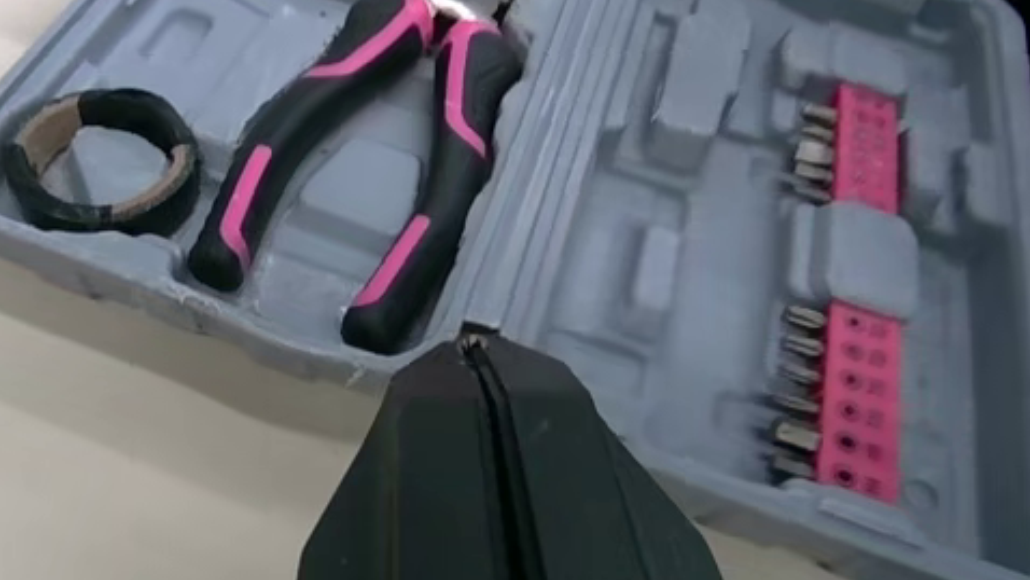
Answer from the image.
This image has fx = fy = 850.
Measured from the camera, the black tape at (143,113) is 19.9 cm away.
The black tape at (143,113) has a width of 4.3 cm.
